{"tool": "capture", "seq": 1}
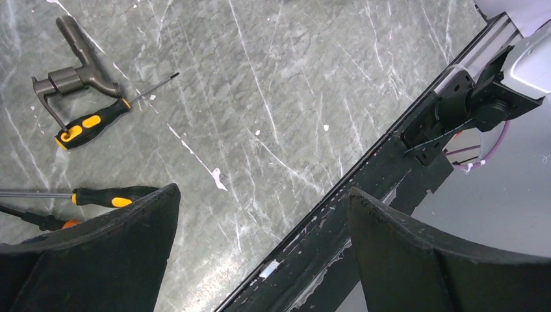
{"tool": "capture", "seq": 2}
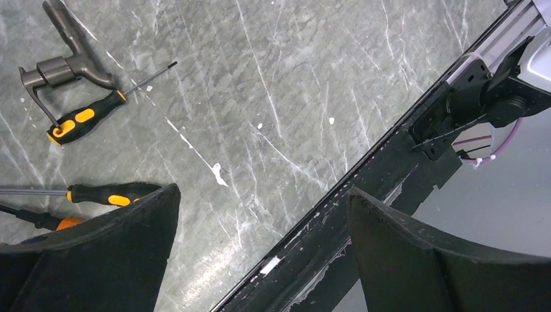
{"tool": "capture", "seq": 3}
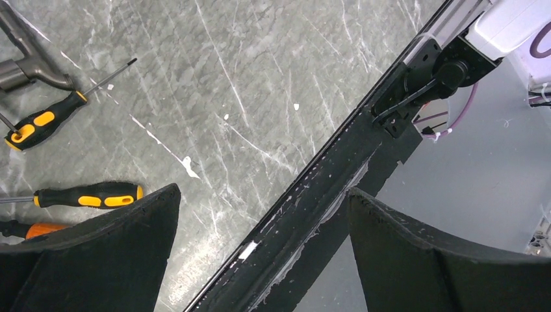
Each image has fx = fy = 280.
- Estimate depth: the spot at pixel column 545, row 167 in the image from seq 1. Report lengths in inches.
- 22.0 inches, roughly.
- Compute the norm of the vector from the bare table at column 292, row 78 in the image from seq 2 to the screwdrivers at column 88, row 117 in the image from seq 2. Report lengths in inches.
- Roughly 9.9 inches in a straight line.
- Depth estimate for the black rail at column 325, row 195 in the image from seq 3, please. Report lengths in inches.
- Looks like 17.0 inches.
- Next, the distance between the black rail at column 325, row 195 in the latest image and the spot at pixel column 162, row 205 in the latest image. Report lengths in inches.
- About 13.3 inches, straight-line.
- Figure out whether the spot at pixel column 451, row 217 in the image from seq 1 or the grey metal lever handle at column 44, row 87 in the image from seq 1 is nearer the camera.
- the grey metal lever handle at column 44, row 87 in the image from seq 1
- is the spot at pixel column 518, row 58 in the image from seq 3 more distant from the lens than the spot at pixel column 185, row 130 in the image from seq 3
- yes
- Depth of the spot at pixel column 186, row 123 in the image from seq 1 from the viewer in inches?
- The depth is 14.4 inches.
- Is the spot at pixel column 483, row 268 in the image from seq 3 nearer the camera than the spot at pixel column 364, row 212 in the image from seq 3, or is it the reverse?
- The spot at pixel column 483, row 268 in the image from seq 3 sits closer.
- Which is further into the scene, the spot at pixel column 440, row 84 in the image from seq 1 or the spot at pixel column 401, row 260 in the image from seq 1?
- Farther: the spot at pixel column 440, row 84 in the image from seq 1
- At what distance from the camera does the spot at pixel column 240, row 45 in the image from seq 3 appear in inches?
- About 15.4 inches from the camera.
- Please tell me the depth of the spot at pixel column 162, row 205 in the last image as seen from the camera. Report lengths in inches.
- It's roughly 4.8 inches from the lens.
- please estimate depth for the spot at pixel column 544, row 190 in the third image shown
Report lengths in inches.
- I'd estimate 25.1 inches.
